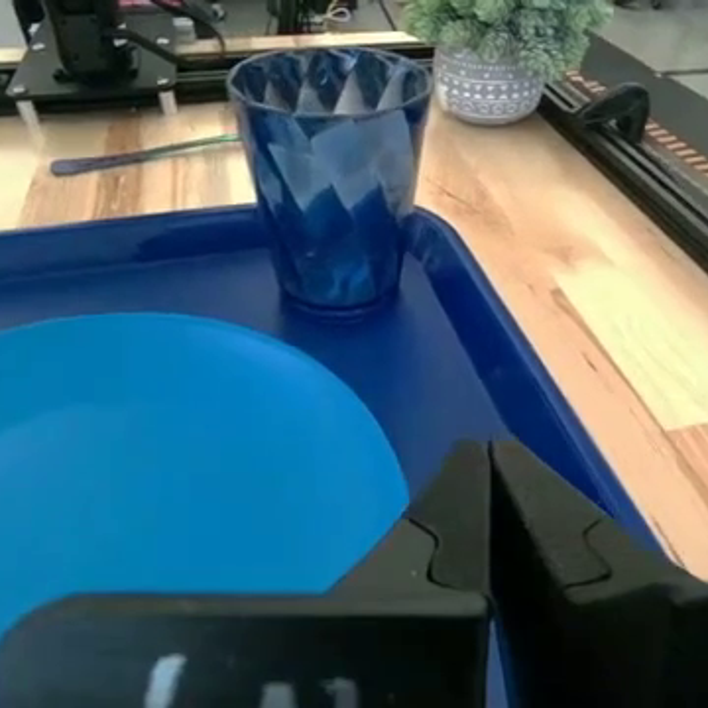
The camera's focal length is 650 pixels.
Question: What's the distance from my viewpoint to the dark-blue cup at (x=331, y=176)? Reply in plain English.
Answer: Along the camera's viewing axis, the dark-blue cup at (x=331, y=176) is 27.7 cm out.

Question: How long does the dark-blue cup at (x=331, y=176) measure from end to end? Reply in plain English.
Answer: At full length, the dark-blue cup at (x=331, y=176) measures close to 12.6 cm.

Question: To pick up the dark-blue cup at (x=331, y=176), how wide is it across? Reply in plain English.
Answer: The physical width of the dark-blue cup at (x=331, y=176) comes out to 7.3 cm.

